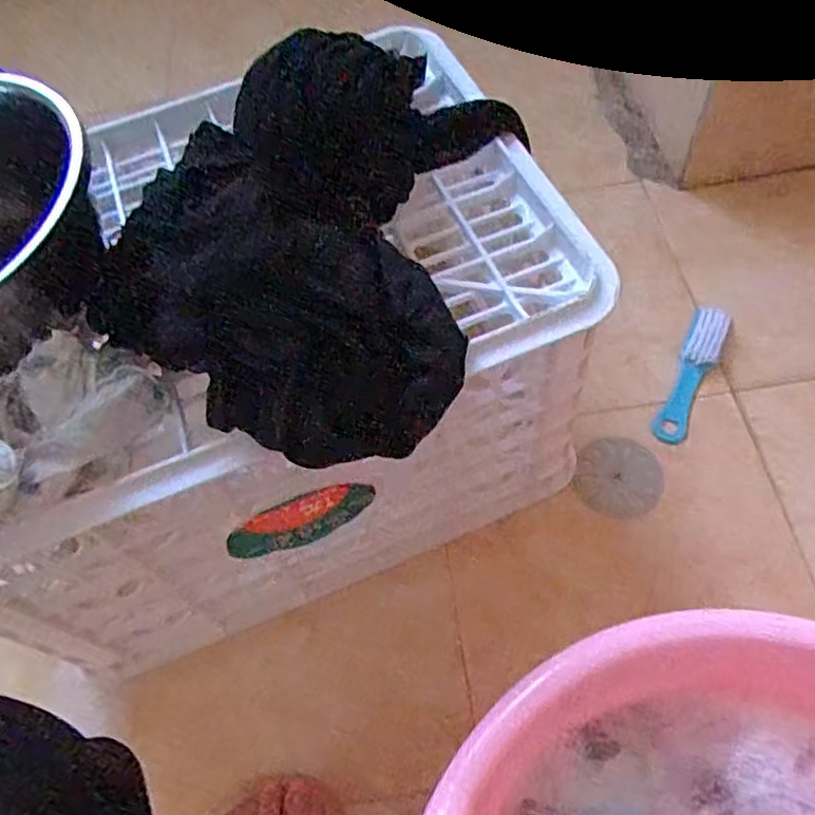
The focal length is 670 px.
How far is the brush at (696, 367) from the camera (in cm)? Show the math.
Opposite edges: (717, 308), (665, 444)
Actual size parallel to the image plane ≈ 14.2 cm
Size in pixels = √((717 - 665)² + (444 - 308)²) = 146 px
Distance from the camera = focal length · actual size / size in pixels = 670 · 14.2 / 146 = 65.2 cm
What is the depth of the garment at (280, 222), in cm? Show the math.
Opposite edges: (423, 56), (212, 428)
Actual size parallel to the image plane ≈ 26.2 cm
Size in pixels = √((423 - 212)² + (428 - 56)²) = 428 px
Distance from the camera = focal length · actual size / size in pixels = 670 · 26.2 / 428 = 41.0 cm
